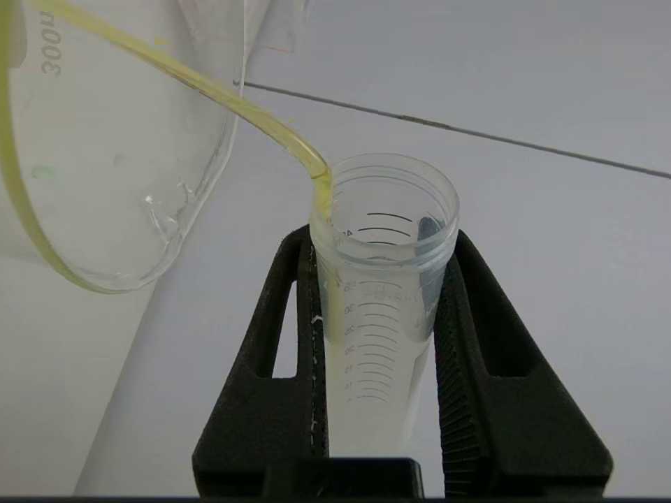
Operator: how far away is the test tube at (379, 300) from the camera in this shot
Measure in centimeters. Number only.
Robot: 14.5
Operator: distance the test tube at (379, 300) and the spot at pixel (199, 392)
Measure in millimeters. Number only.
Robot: 232
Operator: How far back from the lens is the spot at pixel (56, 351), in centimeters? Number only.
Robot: 24.1
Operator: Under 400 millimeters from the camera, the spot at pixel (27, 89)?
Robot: yep
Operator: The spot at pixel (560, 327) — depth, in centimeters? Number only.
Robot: 34.5
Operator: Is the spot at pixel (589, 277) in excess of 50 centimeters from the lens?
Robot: nope
